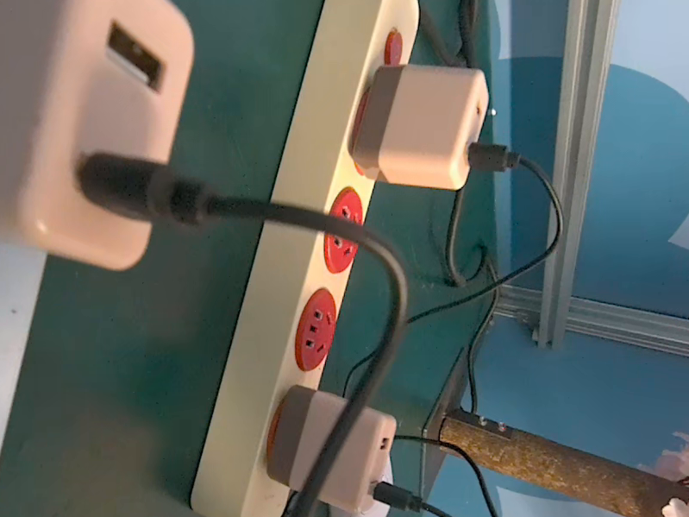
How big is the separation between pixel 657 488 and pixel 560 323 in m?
0.252

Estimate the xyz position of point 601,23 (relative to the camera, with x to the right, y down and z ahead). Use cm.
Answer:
(17.3, -14.9, 47.3)

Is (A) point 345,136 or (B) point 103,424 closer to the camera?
(B) point 103,424

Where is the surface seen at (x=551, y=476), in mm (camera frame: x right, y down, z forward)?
(220, 227, 657)

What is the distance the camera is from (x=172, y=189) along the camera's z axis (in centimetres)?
7.7

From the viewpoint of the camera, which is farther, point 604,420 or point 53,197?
point 604,420

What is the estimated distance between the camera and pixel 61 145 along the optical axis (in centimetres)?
7.6

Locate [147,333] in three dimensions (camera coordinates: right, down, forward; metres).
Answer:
(-0.073, 0.026, 0.200)

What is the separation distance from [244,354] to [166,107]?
16.7cm

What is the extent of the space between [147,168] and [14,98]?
0.074ft

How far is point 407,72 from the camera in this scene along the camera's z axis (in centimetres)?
25.6

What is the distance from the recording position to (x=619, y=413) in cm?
82.3

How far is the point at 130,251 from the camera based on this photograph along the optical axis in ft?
0.299

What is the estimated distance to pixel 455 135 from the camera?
24.4 centimetres

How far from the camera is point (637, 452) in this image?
2.617ft

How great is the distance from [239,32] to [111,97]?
0.492 ft

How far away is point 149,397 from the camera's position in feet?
0.684

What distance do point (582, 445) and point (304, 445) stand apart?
26.82 inches

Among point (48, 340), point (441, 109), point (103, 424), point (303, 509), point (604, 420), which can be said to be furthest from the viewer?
point (604, 420)

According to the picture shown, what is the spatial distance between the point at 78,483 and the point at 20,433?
0.115ft

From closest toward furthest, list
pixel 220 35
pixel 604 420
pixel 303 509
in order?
pixel 303 509 → pixel 220 35 → pixel 604 420

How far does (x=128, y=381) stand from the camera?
0.640 ft
